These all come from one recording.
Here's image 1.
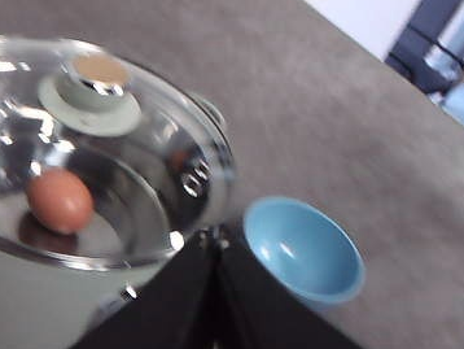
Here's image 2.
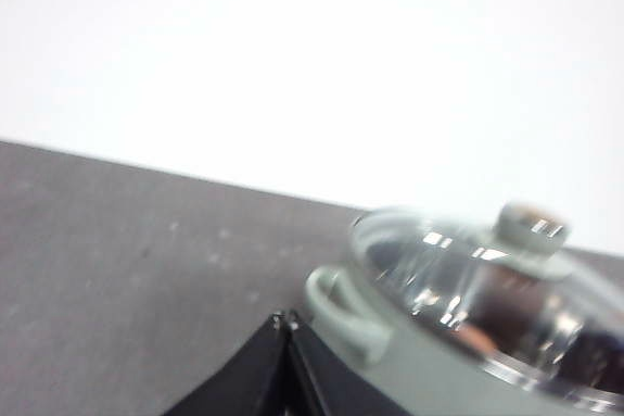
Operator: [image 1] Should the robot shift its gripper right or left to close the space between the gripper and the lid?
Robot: left
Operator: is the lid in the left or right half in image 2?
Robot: right
